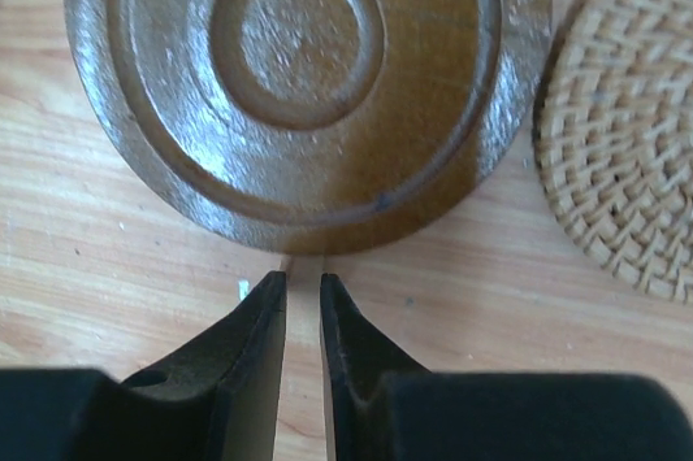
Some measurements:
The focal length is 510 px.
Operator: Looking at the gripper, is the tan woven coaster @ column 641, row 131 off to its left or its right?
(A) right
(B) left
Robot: (A)
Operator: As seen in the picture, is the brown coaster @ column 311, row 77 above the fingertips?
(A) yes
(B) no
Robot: (A)
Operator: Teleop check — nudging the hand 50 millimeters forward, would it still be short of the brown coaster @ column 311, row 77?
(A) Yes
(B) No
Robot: (B)
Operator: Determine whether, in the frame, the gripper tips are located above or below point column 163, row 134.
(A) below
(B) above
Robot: (A)
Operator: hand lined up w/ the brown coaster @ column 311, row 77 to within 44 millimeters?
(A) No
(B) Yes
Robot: (A)
